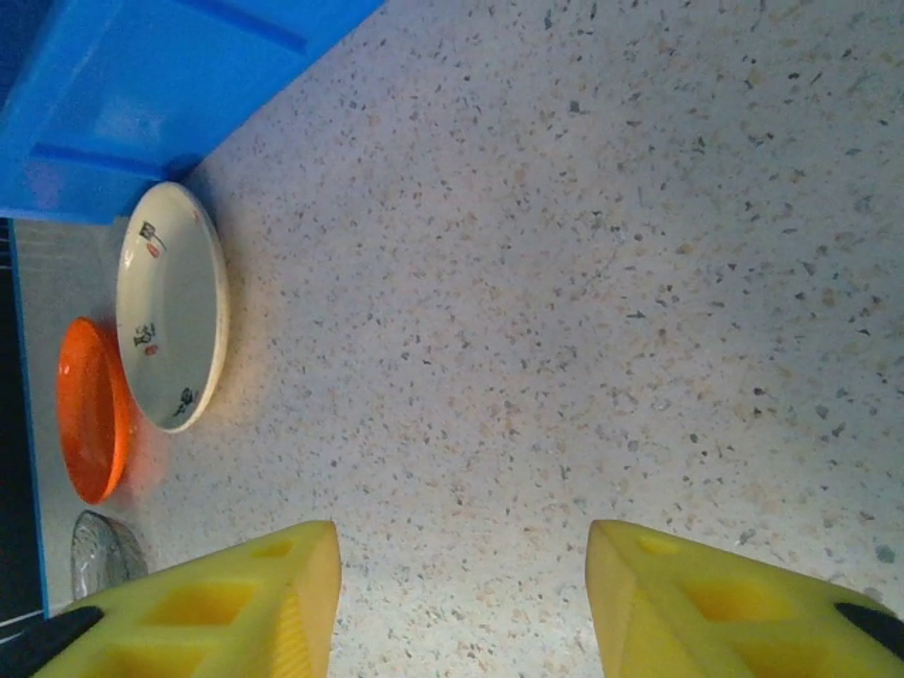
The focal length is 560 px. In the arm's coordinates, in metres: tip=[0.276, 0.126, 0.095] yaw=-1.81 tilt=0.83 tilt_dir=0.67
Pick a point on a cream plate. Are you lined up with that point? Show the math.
Cream plate: at (171, 283)
Going straight down, the gripper lands at: (656, 466)
Gap right in the picture ≈ -0.320 m
Gap up in the picture ≈ 0.080 m
Picture right, in the arm's axes = (cos(yaw), sin(yaw)) = (cos(-1.81), sin(-1.81)) = (-0.237, -0.972)
Picture up, in the arm's axes = (-sin(yaw), cos(yaw)) = (0.972, -0.237)
Move = gap right * picture right + gap up * picture up = -0.320 * (-0.237, -0.972) + 0.080 * (0.972, -0.237) = (0.154, 0.292) m
Goal = tip + move = (0.276, 0.126) + (0.154, 0.292) = (0.430, 0.418) m
Distance to move = sqrt(0.154^2 + 0.292^2) = 0.330 m
Lined up (within 0.02 m)? 0.330 >= 0.02, so no
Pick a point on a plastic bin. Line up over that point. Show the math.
Plastic bin: at (120, 91)
Going straight down, the gripper lands at: (656, 466)
Gap right in the picture ≈ -0.212 m
Gap up in the picture ≈ 0.152 m
Picture right, in the arm's axes = (cos(yaw), sin(yaw)) = (cos(-1.81), sin(-1.81)) = (-0.237, -0.972)
Picture up, in the arm's axes = (-sin(yaw), cos(yaw)) = (0.972, -0.237)
Move = gap right * picture right + gap up * picture up = -0.212 * (-0.237, -0.972) + 0.152 * (0.972, -0.237) = (0.198, 0.170) m
Goal = tip + move = (0.276, 0.126) + (0.198, 0.170) = (0.474, 0.296) m
Distance to move = sqrt(0.198^2 + 0.170^2) = 0.261 m
Lined up to begin with (within 0.02 m)? 0.261 >= 0.02, so no
